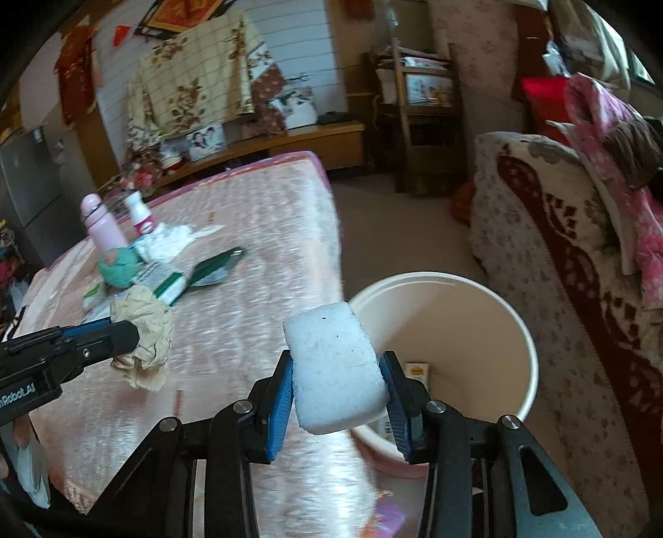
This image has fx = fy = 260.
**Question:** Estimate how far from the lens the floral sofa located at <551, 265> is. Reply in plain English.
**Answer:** The distance between the camera and the floral sofa located at <551, 265> comes out to 398 millimeters.

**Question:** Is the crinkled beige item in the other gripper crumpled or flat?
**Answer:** Crumpled

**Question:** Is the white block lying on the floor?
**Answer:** No, the gripper is holding it

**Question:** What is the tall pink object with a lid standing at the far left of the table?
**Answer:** Bottle

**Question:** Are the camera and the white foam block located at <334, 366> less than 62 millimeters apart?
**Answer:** nope

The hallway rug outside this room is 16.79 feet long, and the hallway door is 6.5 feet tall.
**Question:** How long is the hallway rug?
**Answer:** 16.79 feet

